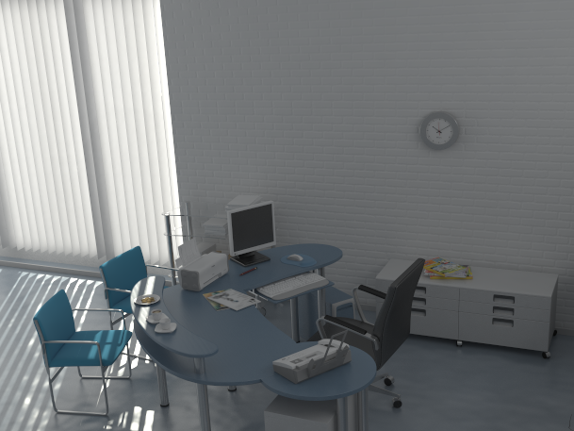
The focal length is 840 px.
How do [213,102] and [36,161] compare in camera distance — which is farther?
[36,161]

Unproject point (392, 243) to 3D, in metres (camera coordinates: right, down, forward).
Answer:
(0.83, 0.23, 6.70)

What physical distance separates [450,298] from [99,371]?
2623 millimetres

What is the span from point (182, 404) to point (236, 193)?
214cm

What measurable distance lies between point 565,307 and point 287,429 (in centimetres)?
292

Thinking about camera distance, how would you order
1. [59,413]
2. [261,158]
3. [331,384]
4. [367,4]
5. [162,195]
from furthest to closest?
[162,195] > [261,158] > [367,4] > [59,413] > [331,384]

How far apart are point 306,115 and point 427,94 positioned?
37.6 inches

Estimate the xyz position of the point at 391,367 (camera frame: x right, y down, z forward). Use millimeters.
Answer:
(739, 1077, 5964)

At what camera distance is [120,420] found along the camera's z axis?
5.40 metres

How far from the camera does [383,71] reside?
6.32 meters

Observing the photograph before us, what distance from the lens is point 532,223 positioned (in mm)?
6229

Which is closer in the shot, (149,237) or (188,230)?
(188,230)

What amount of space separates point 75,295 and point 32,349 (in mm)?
1101

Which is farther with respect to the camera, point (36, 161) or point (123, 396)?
point (36, 161)

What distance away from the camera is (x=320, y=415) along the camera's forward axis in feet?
13.9

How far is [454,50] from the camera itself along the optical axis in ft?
19.9

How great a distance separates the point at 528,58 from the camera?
5913mm

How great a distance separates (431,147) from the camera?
629 centimetres

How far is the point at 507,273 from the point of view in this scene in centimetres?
626

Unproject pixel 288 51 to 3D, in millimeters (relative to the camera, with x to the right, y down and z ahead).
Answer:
(8, -1261, 6552)

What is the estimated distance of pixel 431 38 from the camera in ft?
20.1

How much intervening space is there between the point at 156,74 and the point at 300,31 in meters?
1.44

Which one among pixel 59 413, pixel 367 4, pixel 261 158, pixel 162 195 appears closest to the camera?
pixel 59 413
